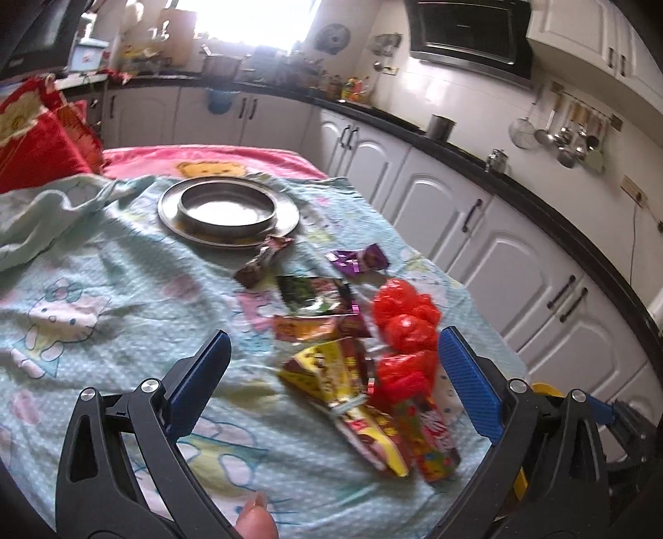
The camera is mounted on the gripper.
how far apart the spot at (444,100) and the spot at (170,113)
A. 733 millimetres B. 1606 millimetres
B
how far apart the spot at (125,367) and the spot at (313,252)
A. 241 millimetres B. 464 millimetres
A
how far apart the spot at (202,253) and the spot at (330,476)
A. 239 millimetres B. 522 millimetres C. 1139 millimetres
A
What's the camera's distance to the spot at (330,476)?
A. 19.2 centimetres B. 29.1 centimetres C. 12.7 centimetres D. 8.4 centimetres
C
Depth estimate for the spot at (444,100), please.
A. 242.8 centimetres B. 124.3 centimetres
B
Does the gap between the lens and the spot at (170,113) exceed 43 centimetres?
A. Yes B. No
A
